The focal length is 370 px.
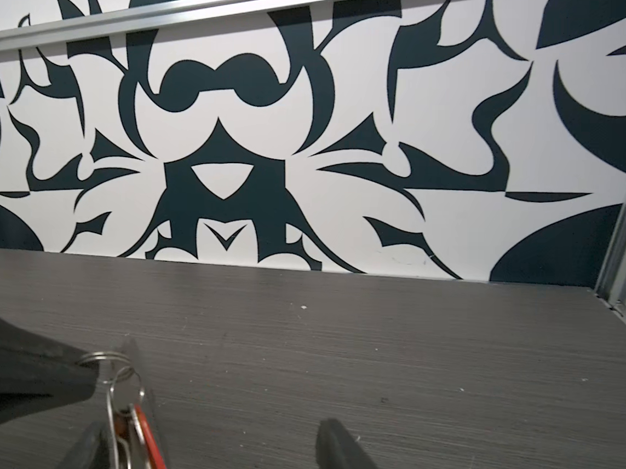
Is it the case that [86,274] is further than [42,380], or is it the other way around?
[86,274]

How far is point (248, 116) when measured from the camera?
23.28 inches

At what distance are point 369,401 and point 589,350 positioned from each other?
278 mm

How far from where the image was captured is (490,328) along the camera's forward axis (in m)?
0.55

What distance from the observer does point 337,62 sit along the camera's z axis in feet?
1.85

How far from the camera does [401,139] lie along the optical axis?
23.84 inches

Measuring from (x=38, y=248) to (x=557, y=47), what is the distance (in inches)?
37.37

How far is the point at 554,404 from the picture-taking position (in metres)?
0.44

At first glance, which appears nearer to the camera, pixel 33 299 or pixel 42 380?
pixel 42 380

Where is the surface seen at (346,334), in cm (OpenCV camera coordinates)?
(3.8, 12.3, 51.3)

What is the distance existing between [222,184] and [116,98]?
23.5 cm

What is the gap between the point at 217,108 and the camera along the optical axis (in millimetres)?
585

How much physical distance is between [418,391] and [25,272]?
27.35 inches

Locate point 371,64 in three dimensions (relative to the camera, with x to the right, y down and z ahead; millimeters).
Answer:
(77, -231, 568)

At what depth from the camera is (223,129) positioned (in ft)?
1.96

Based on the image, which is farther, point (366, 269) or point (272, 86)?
point (366, 269)

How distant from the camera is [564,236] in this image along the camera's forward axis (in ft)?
2.15
